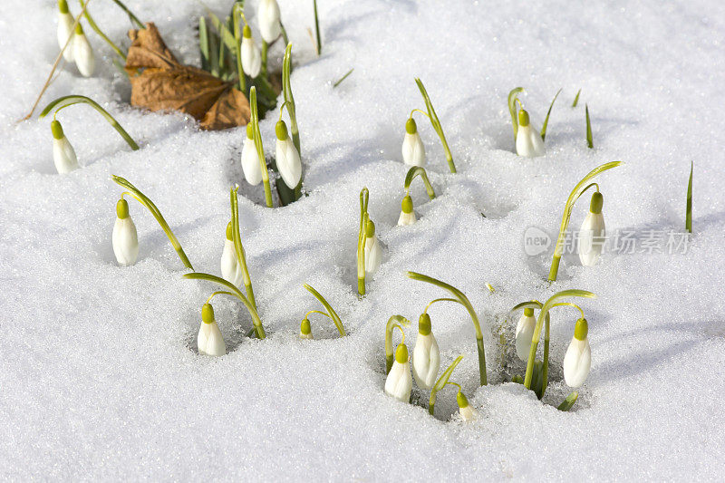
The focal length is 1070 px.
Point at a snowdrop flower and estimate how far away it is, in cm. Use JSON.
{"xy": [426, 354], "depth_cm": 35.5}
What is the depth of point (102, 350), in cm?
38.5
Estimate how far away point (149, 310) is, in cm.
39.8
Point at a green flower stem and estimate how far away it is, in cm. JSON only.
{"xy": [568, 214], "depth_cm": 38.6}
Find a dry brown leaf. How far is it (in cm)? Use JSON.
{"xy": [180, 84], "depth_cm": 49.1}
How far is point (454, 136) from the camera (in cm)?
47.2
